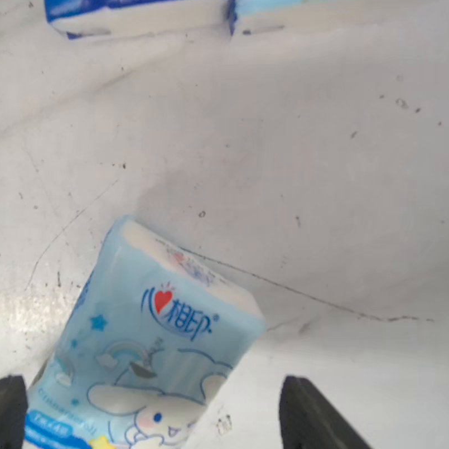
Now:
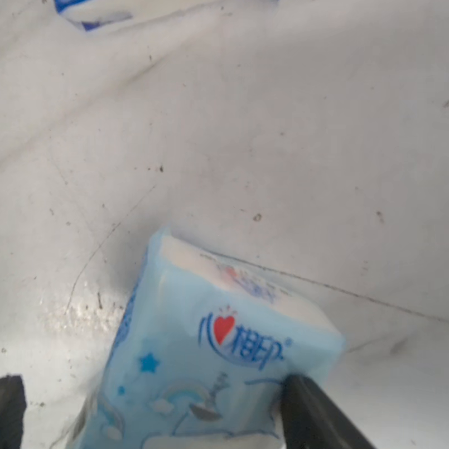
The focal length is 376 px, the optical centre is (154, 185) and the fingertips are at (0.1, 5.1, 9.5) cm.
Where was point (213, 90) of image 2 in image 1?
[173, 103]
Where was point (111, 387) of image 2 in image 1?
[67, 341]
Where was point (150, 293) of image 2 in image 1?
[106, 265]
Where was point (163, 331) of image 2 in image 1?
[113, 297]
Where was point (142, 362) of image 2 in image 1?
[93, 321]
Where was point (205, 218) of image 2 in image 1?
[158, 212]
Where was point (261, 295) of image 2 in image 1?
[199, 278]
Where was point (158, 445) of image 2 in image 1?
[101, 392]
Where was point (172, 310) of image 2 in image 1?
[122, 281]
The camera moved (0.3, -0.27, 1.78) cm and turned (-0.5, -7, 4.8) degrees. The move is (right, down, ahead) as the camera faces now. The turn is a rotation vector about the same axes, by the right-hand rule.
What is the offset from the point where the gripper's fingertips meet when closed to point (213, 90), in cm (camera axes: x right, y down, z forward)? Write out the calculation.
In image 1: (173, 103)
Lens distortion: small
Without the rotation = (173, 103) rotated by (0.5, 7, -4.8) degrees = (212, 95)
Disparity in y = 95 - 90 = 5 px, too small to triangulate
Estimated depth ≈ 11.0 cm
Right of the camera ≈ 1.7 cm
Down from the camera ≈ -2.6 cm
From the fingertips = (right, down, depth) - fingertips = (1.7, -2.6, 11.0) - (0.1, 5.1, 9.5) = (1.6, -7.7, 1.5) cm
Between the fingers? no
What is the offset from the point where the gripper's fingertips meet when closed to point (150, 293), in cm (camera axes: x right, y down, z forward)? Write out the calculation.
In image 1: (106, 265)
Lens distortion: small
Without the rotation = (106, 265) rotated by (0.5, 7, -4.8) degrees = (159, 263)
Disparity in y = 263 - 293 = -30 px
Pixels from centre = 263 - 185 = 78 px
Depth = (focal length × move down - pixels from centre × move ahead) / disparity = (376 × (-0.27) - 78 × 1.78) / (-30) = (-101.52 - 138.84) / (-30) = -240.36 / (-30) = 8.0 cm
Right of the camera = (x - centre x) × depth / focal length = (150 - 154) × 8.0 / 376 = -0.1 cm
Down from the camera = (y - centre y) × depth / focal length = (293 - 185) × 8.0 / 376 = 2.3 cm
From the fingertips = (right, down, depth) - fingertips = (-0.1, 2.3, 8.0) - (0.1, 5.1, 9.5) = (-0.2, -2.8, -1.5) cm
Between the fingers? no
